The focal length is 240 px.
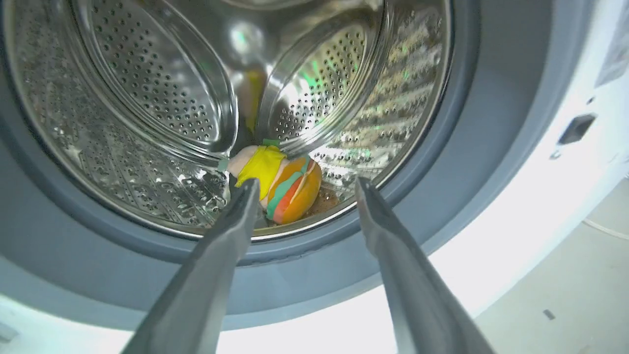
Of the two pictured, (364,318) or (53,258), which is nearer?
(53,258)

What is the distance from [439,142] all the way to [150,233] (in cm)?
27.7

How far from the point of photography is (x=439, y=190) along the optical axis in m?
0.228

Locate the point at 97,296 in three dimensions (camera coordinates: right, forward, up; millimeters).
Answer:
(-135, 147, -80)

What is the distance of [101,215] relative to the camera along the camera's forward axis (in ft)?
0.546

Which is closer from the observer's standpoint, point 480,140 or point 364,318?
point 480,140

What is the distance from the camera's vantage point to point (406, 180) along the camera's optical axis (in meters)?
0.262

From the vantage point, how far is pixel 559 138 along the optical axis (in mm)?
153

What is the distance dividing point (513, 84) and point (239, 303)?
269 millimetres

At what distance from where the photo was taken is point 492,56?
169 mm

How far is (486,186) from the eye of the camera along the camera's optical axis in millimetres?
187

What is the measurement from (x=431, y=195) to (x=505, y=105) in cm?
10.0

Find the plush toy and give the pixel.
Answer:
(287, 190)

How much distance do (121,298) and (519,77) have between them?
300mm

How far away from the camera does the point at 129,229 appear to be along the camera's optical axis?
7.25 inches

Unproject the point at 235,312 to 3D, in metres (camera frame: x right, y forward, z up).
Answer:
(-0.064, 0.203, -0.121)

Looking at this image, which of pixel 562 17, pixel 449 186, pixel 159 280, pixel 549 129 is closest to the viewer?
pixel 562 17

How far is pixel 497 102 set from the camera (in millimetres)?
173
